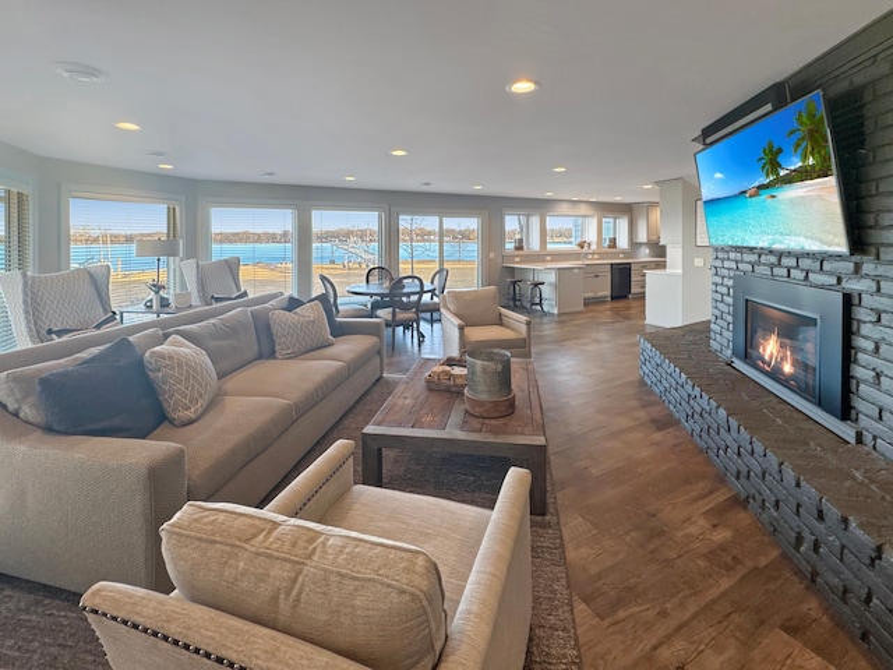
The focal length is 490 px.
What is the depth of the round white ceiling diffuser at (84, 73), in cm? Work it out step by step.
Edges: (57, 68), (105, 76)
True size ≈ 26.7 cm
Size in pixels = √((105 - 57)² + (76 - 68)²) = 49 px
Distance from the camera = focal length · true size / size in pixels = 490 · 26.7 / 49 = 267.0 cm
